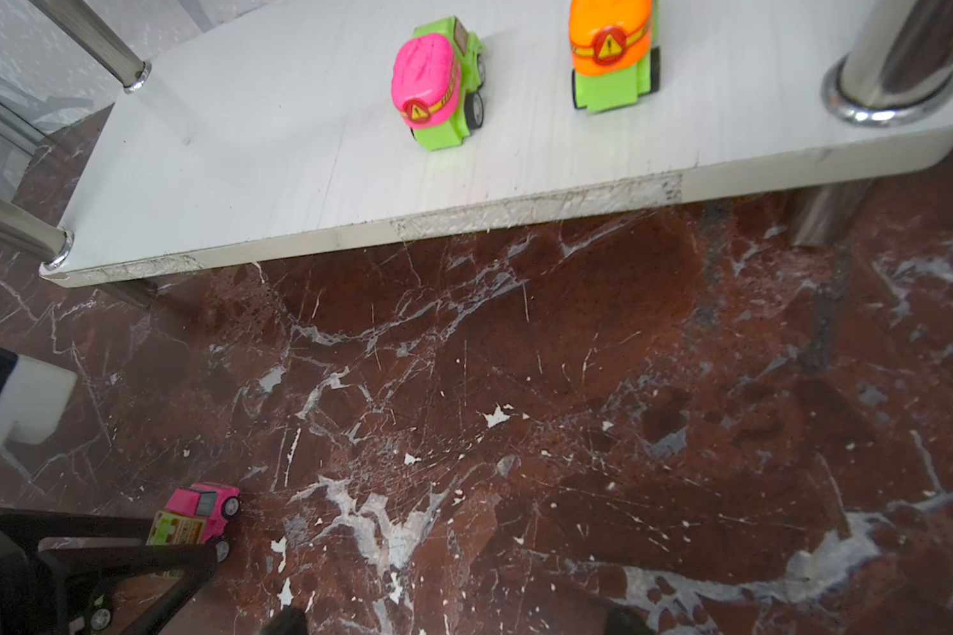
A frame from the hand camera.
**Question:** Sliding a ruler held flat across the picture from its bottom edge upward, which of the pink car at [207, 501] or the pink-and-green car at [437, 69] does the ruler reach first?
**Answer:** the pink car

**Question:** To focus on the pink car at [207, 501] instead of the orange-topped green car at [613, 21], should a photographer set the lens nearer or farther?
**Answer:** farther

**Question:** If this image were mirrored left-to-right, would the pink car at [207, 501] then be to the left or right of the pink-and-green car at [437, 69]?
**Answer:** right

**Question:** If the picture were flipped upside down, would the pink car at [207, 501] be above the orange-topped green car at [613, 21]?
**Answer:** yes

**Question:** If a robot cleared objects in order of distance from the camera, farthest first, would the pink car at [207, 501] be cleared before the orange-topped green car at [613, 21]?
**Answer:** yes

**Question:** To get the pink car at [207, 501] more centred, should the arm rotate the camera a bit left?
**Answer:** yes

